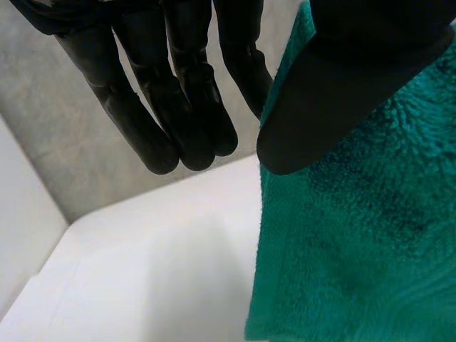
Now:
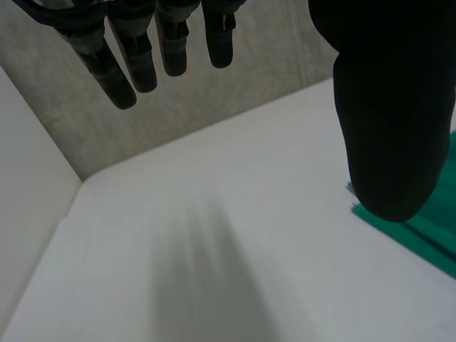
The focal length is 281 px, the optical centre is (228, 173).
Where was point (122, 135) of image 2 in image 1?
[119, 173]
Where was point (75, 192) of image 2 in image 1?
[56, 239]
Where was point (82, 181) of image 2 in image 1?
[68, 224]
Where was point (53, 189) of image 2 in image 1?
[27, 236]
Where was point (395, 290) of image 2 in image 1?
out of view
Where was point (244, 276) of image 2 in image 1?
out of view
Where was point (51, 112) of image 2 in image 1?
[40, 146]
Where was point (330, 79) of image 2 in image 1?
hidden
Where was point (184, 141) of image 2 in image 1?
[188, 184]
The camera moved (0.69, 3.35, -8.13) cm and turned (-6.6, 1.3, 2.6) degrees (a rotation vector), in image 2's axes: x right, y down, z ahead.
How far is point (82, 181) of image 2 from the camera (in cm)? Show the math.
In image 1: (68, 224)
Lens distortion: small
Without the rotation = (68, 224) rotated by (6.6, -1.3, -2.6) degrees = (64, 199)
Shift in x = 64 − 82 = -18 px
Pixels from centre = 64 − 228 = -164 px
Depth = (focal length × move right − pixels from centre × move ahead) ÷ shift = (281 × 0.69 − (-164) × (-8.13)) ÷ (-18) = (193.89 − 1333.32) ÷ (-18) = -1139.43 ÷ (-18) = 63.3 cm
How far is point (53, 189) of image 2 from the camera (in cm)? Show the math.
In image 1: (27, 236)
Lens distortion: small
Without the rotation = (27, 236) rotated by (6.6, -1.3, -2.6) degrees = (24, 213)
Shift in x = 24 − 53 = -29 px
Pixels from centre = 24 − 228 = -204 px
Depth = (focal length × move right − pixels from centre × move ahead) ÷ shift = (281 × 0.69 − (-204) × (-8.13)) ÷ (-29) = (193.89 − 1658.52) ÷ (-29) = -1464.63 ÷ (-29) = 50.5 cm
